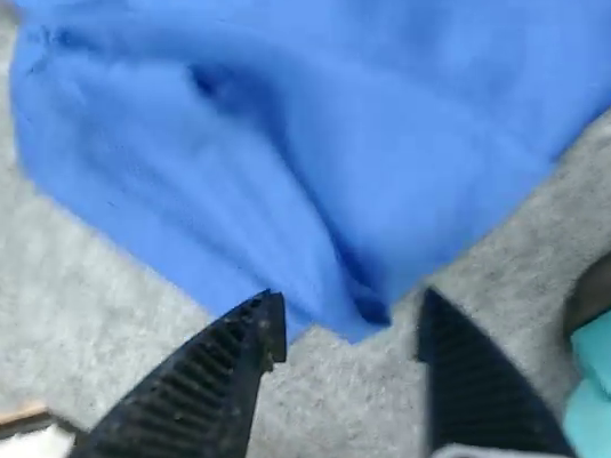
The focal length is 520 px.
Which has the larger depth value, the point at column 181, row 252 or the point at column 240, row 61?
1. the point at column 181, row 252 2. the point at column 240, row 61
1
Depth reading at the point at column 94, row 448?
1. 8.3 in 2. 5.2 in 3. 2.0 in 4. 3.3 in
4
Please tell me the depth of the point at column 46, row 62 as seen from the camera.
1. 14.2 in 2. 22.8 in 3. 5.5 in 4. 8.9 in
3
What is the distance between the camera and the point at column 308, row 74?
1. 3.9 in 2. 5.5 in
2
